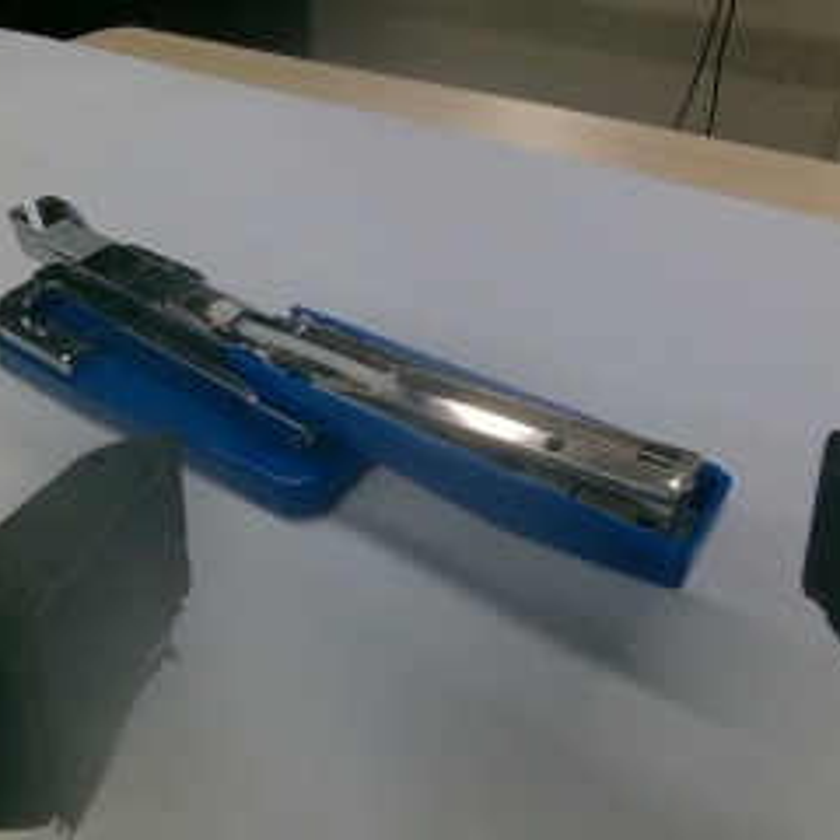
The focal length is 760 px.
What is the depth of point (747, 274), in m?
0.256
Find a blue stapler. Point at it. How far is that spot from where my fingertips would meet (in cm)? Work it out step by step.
Where the fingertips would meet: at (486, 463), depth: about 11.2 cm
Blue stapler: at (295, 397), depth: about 17.8 cm
Forward = object depth - fingertip depth = 17.8 - 11.2 = 6.6 cm
Right of the fingertips: about -3.9 cm
Down from the fingertips: about -1.1 cm
Total distance = sqrt(forward^2 + right^2 + down^2) = sqrt(6.6^2 + (-3.9)^2 + (-1.1)^2) = 7.7 cm
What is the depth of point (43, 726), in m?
0.065
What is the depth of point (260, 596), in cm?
16.8
